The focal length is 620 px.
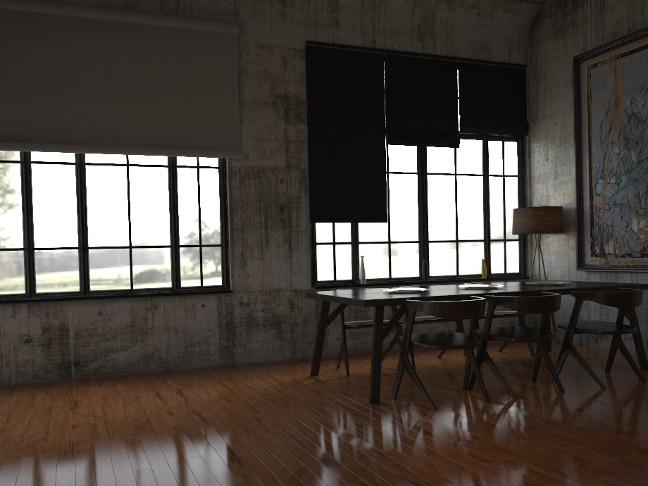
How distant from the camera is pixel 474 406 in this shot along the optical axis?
5.70 metres

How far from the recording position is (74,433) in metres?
5.14

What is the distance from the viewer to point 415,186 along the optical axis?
9.50m

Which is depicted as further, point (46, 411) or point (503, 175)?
point (503, 175)

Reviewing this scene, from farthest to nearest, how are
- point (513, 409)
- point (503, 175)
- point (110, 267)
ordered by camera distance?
point (503, 175), point (110, 267), point (513, 409)

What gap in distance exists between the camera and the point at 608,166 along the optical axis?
8.66 meters

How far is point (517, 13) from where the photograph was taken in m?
10.0

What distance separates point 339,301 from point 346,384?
1.02 m

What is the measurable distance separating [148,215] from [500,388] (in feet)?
15.6

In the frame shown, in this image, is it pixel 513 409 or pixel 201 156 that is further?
pixel 201 156

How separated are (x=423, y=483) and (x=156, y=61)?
6234 millimetres

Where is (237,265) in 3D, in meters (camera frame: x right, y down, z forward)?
(-1.15, 0.30, 8.33)

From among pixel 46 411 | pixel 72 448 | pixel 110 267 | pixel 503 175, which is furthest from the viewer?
pixel 503 175

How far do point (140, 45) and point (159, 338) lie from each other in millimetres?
3678

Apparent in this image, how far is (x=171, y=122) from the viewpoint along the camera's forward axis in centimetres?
803

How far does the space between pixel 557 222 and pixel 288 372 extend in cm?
454

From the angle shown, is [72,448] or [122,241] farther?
[122,241]

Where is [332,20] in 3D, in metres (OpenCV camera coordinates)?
(0.12, -3.12, 8.95)

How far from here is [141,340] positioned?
783cm

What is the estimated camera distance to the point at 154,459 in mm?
4407

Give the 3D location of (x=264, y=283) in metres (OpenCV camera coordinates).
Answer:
(-0.81, 0.55, 8.46)

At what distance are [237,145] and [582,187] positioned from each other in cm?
496

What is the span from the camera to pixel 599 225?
346 inches
